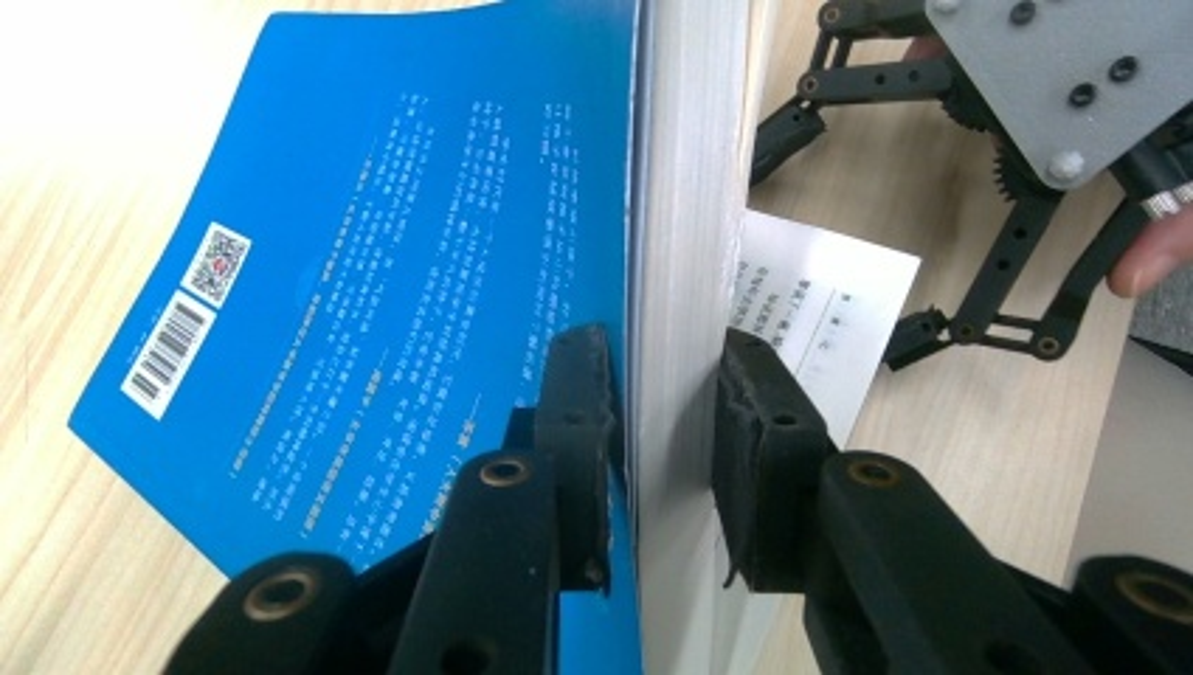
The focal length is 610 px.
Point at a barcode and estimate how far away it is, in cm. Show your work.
Pixel: (150, 386)
Edge pixels: (140, 402), (196, 301)
Size in the image = √((196 - 140)² + (402 - 301)²) = 115 px
Real size ≈ 4.6 cm
Depth = focal length · real size / size in the image = 610 · 4.6 / 115 = 24.4 cm
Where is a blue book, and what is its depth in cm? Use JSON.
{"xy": [344, 313], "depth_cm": 21.9}
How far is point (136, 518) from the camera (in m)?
0.240
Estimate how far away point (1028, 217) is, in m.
0.181
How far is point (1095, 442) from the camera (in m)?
0.234
